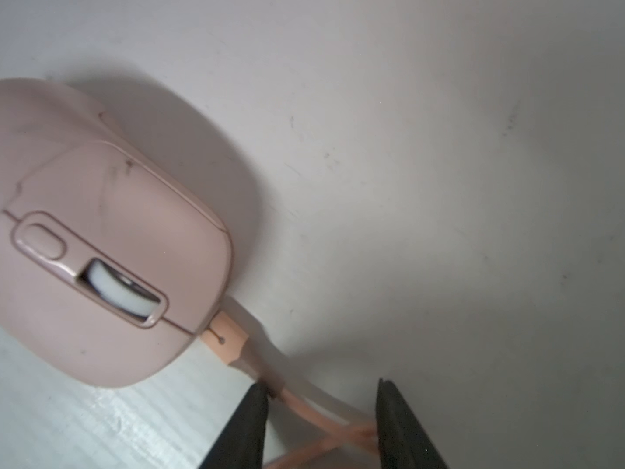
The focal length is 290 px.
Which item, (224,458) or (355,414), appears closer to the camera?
(224,458)

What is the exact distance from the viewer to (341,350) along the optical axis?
10.1 centimetres

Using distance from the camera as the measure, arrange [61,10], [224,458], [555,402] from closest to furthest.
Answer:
[224,458]
[555,402]
[61,10]

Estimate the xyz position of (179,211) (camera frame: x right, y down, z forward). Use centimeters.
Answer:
(-3.7, -0.6, 8.4)

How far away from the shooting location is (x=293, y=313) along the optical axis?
0.337 ft

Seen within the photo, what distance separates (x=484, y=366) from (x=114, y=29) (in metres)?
0.178

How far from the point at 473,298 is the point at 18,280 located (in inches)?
5.18

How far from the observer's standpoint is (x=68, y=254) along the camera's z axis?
0.075 metres

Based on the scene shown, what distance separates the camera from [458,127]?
0.347 feet

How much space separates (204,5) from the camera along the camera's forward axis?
0.115 metres

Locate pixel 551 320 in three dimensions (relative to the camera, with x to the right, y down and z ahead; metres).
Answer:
(0.082, 0.027, 0.098)

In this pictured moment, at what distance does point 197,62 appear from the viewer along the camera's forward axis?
0.367ft

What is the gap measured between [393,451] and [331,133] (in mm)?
93

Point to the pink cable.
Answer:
(306, 407)

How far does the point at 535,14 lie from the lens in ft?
0.358

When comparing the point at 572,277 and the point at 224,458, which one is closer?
the point at 224,458

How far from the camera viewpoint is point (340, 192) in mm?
105

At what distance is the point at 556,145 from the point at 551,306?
5.4 cm
